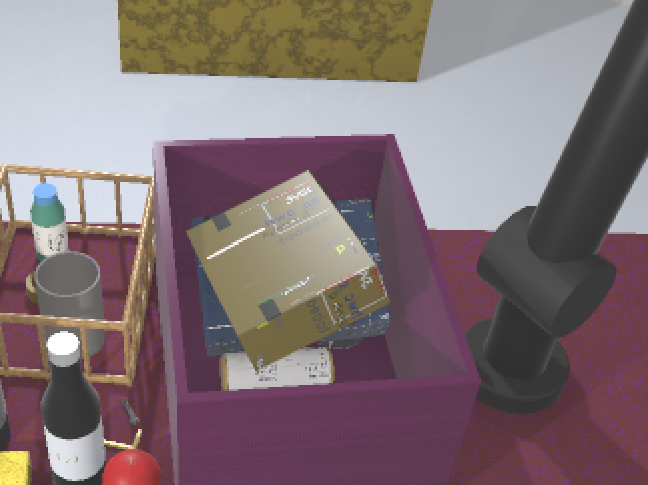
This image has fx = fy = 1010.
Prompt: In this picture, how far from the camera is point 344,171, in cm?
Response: 129 centimetres

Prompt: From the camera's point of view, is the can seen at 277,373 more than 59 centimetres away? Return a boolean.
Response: True

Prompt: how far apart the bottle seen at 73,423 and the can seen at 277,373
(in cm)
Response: 28 centimetres

